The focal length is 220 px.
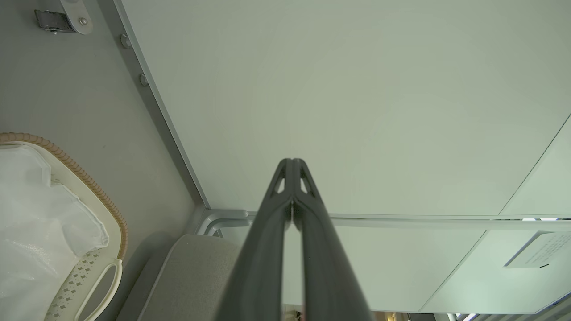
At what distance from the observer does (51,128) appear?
1.321 feet

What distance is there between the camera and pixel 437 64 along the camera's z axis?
1.578 feet

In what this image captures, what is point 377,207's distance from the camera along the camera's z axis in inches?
31.44

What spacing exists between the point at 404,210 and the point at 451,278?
1.817ft

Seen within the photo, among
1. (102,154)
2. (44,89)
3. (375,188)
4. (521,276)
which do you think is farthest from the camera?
(521,276)

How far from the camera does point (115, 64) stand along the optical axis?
21.61 inches

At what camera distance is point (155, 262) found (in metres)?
0.602

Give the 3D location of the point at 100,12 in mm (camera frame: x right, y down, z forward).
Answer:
(-452, -343, 500)

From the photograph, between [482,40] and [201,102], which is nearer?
[482,40]

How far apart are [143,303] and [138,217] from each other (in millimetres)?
229

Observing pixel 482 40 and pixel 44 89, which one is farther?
pixel 482 40

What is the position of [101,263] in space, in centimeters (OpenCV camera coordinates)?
(-34.4, 20.7, 38.9)

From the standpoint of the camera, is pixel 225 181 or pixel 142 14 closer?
pixel 142 14

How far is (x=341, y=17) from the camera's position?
45.3cm

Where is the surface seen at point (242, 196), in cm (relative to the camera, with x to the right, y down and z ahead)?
(-16.7, 16.8, 84.0)

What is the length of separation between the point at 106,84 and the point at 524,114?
104.8cm

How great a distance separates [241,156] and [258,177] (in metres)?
0.102

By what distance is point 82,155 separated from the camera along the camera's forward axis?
1.523ft

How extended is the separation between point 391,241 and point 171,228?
0.852 meters

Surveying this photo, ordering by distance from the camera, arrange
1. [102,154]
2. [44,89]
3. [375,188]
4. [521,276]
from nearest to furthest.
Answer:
1. [44,89]
2. [102,154]
3. [375,188]
4. [521,276]

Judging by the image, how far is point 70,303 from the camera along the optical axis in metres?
0.336

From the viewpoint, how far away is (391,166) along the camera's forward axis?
26.42 inches

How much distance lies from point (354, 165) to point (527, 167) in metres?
0.508
